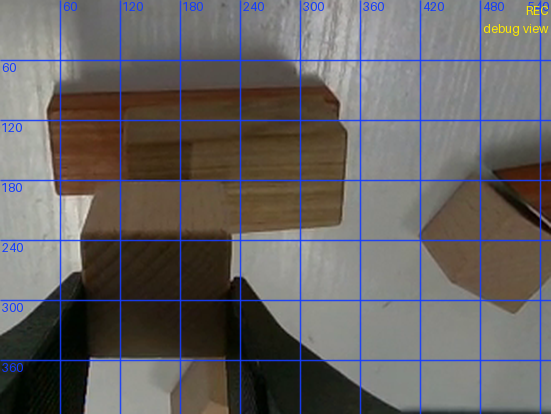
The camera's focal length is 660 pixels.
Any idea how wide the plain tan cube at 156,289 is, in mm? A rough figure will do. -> 31 millimetres
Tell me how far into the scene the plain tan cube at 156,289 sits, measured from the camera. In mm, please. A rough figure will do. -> 137 millimetres
